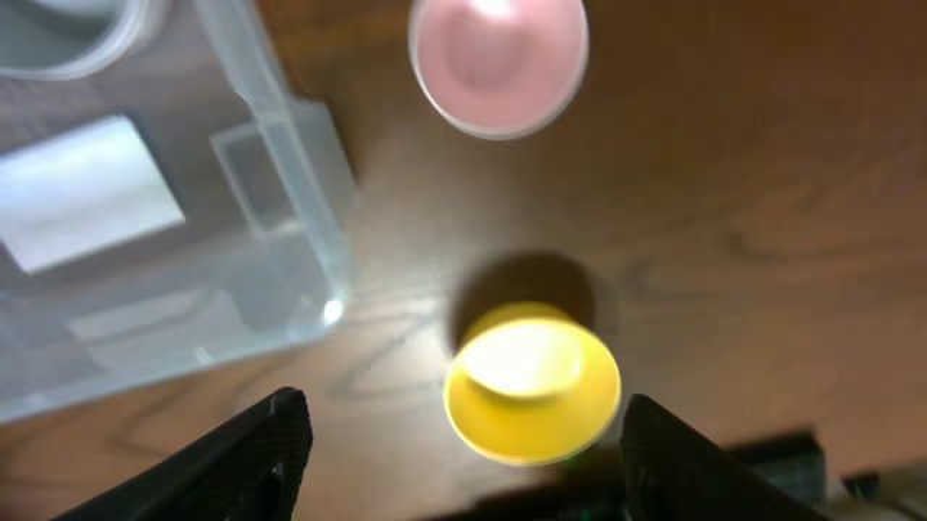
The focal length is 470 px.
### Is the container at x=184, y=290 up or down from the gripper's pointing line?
down

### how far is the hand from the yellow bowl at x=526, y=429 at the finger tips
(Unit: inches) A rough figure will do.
11

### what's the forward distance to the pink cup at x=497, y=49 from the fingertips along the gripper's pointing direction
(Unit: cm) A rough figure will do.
23

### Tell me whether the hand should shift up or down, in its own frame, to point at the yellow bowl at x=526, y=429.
down

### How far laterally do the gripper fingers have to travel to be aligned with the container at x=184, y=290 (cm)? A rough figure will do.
left: 20

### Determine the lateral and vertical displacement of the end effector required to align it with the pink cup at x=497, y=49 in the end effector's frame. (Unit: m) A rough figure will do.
right: 0.02; up: 0.07

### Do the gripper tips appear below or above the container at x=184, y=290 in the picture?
below

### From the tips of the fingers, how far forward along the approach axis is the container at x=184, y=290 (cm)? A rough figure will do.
22

